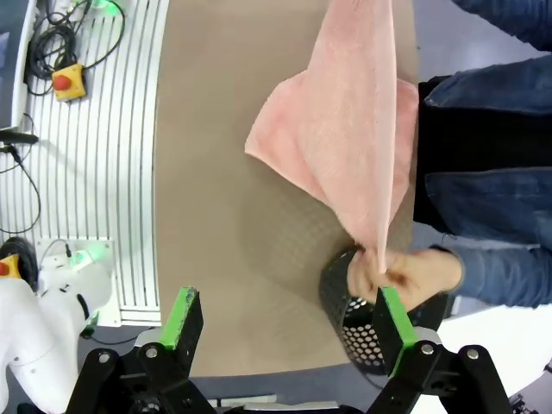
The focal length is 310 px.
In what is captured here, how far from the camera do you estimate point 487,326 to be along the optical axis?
884mm

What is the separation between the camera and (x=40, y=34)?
22.30 inches

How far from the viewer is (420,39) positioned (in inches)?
62.61

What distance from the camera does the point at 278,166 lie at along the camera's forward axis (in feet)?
2.093

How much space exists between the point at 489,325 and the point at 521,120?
2.648 feet

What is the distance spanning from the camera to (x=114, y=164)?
694mm

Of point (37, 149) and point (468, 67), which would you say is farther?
point (468, 67)

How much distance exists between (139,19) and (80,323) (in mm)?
745

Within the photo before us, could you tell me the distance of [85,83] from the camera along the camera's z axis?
25.46 inches

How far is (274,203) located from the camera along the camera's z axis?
648 mm

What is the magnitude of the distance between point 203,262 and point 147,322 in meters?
0.308

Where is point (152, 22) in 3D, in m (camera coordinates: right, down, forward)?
(-0.324, -0.491, 0.656)

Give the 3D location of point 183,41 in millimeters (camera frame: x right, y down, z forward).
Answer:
(-195, -354, 558)

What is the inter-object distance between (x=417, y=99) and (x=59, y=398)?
3.266 ft

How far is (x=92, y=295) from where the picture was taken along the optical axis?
61.6 centimetres

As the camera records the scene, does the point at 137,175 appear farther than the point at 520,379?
No

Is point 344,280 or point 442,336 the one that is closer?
point 344,280
